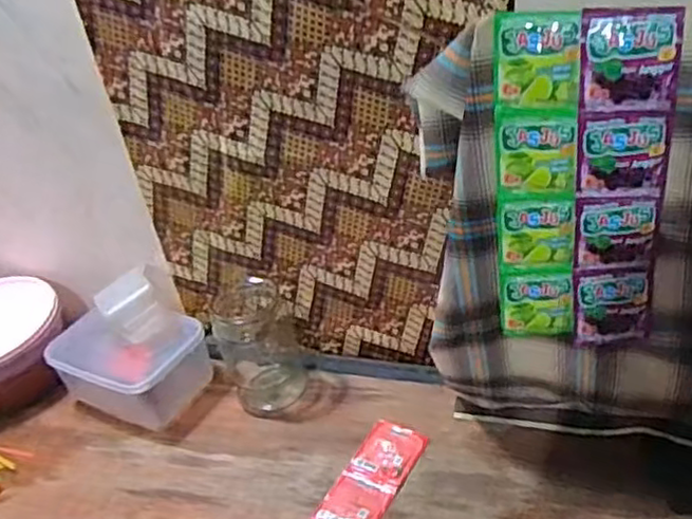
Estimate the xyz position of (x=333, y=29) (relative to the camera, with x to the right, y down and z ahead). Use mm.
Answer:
(-11, -230, 708)

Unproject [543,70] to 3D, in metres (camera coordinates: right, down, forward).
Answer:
(0.156, -0.148, 0.537)

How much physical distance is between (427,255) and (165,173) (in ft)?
1.125

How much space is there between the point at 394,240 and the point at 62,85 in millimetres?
448

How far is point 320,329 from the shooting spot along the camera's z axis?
979 millimetres

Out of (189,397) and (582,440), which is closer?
(582,440)

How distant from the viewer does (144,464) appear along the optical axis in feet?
3.038

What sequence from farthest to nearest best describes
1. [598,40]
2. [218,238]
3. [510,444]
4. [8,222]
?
[8,222] → [218,238] → [510,444] → [598,40]

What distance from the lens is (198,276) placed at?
1.007 meters

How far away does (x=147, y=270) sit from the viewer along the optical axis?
102.1 cm

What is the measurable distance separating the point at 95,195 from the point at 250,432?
38.2 cm

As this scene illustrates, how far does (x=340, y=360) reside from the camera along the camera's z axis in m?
0.989

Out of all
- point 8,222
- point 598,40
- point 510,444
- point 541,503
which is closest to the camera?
point 598,40

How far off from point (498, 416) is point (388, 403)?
15.2cm

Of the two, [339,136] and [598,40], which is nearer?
[598,40]

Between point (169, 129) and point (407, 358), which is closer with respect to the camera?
point (169, 129)

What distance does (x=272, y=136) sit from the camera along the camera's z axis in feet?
2.680

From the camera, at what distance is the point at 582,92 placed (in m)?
0.530

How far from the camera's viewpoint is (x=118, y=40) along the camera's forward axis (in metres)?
0.816

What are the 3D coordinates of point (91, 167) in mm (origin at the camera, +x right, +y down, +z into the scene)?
(-330, -121, 971)

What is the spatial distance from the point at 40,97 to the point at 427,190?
50.1 cm

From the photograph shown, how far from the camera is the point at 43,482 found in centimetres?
93.1

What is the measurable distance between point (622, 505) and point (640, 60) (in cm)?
47.4
